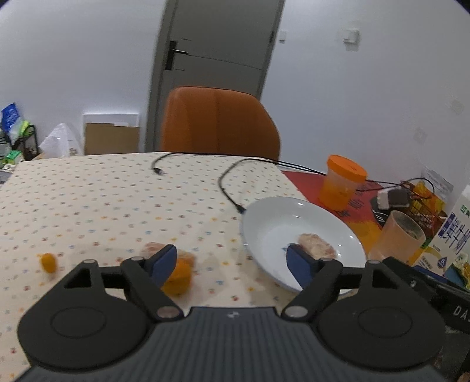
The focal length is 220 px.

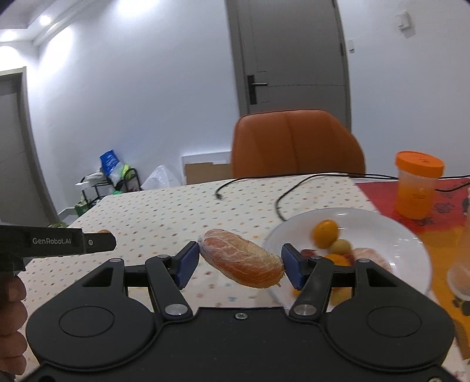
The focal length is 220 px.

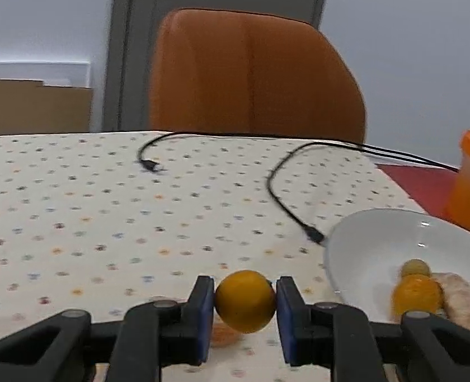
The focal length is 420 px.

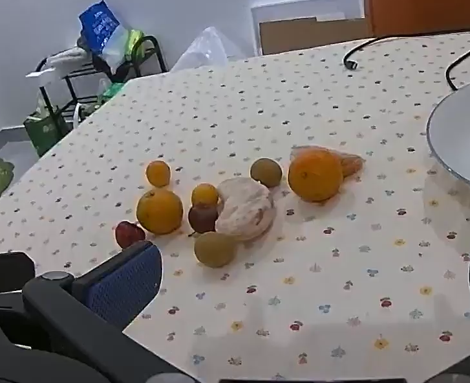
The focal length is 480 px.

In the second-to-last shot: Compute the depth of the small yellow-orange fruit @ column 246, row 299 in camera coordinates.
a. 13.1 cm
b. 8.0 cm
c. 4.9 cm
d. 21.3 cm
a
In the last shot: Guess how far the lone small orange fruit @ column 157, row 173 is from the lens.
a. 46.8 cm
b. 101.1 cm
a
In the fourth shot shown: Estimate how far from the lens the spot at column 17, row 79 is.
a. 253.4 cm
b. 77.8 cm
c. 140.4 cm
a
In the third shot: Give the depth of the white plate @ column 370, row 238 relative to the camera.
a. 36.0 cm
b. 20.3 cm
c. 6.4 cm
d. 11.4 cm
a
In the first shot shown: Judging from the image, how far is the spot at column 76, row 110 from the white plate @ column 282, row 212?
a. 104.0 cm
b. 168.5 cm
b
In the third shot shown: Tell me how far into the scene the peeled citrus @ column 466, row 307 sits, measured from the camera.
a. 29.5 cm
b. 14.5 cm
a
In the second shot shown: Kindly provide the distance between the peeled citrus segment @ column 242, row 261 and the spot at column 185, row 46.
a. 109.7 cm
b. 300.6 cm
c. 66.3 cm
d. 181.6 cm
d
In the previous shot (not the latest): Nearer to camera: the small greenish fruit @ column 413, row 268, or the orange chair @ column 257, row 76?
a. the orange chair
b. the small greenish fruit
b
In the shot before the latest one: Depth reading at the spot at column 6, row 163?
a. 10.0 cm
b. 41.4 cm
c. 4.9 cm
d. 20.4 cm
b
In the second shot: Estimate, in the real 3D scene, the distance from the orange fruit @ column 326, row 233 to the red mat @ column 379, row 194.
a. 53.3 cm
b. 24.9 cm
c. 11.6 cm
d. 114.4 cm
b
